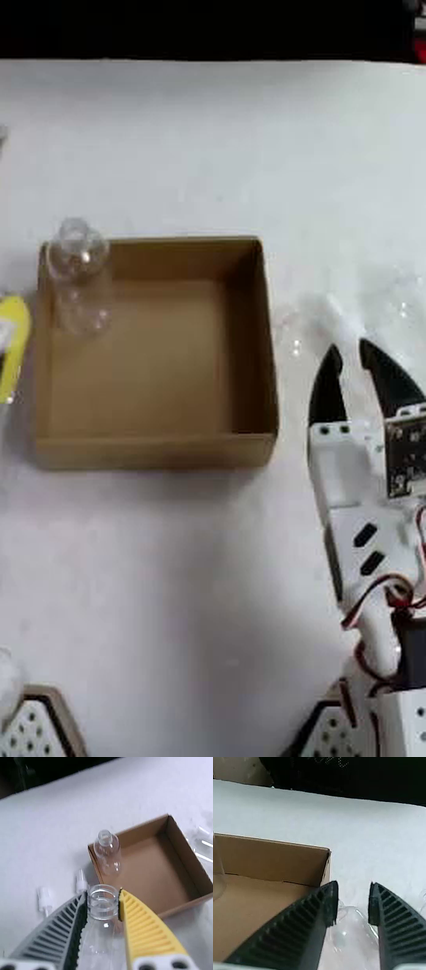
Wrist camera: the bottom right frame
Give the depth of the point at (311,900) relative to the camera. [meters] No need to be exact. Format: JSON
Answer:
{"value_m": 0.12}
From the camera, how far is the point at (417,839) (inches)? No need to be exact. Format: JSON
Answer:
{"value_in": 15}
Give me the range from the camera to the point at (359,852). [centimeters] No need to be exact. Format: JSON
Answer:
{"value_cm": 35}
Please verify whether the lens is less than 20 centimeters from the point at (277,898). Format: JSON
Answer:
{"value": false}
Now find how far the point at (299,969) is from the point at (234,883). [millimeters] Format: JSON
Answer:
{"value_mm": 231}
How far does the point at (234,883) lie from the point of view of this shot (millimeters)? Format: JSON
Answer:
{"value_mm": 305}
